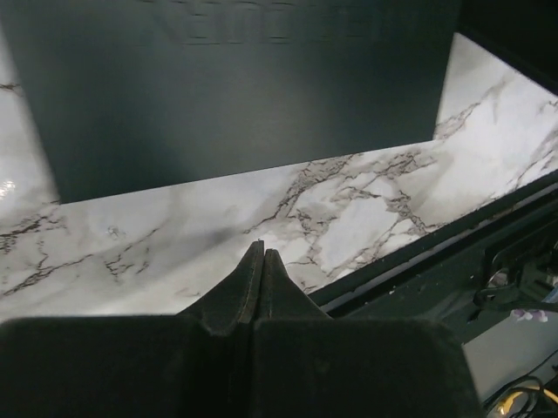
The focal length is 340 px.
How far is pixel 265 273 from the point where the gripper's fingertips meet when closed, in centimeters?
3.9

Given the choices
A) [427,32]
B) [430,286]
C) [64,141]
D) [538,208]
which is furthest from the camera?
[538,208]

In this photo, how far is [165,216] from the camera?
0.148 m

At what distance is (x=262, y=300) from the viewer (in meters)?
0.089

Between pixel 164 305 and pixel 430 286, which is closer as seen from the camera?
pixel 164 305

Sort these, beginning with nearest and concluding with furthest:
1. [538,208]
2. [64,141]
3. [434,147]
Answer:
1. [64,141]
2. [434,147]
3. [538,208]

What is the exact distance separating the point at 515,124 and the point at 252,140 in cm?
19.1

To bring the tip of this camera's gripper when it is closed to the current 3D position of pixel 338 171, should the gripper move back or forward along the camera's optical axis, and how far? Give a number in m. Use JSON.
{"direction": "forward", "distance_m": 0.029}

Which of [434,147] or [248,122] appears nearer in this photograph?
[248,122]

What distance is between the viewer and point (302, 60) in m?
0.131

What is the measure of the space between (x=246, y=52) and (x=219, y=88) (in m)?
0.016

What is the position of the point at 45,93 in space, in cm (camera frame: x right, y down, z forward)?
(-7.7, -3.9, 11.0)

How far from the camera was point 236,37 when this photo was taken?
0.395 feet

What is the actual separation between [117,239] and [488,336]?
1.240ft

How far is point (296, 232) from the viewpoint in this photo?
7.23 inches

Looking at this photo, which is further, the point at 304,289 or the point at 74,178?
the point at 304,289

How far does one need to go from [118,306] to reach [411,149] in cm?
17.3

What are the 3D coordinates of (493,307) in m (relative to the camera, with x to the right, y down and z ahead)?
(0.197, 0.088, 0.314)

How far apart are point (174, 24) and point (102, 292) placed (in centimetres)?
11.3

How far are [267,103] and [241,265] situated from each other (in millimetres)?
65

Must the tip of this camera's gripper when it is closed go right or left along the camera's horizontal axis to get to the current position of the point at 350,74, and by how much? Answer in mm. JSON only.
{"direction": "right", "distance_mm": 35}

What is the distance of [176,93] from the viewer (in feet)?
0.403

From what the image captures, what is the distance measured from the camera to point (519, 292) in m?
0.316

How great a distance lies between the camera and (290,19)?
12.3 centimetres

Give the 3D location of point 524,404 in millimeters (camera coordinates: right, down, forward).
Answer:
(348, 274, 484)

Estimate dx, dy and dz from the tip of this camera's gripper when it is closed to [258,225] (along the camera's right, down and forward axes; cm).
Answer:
(-0.5, -1.3, 2.1)

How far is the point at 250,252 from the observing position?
135mm
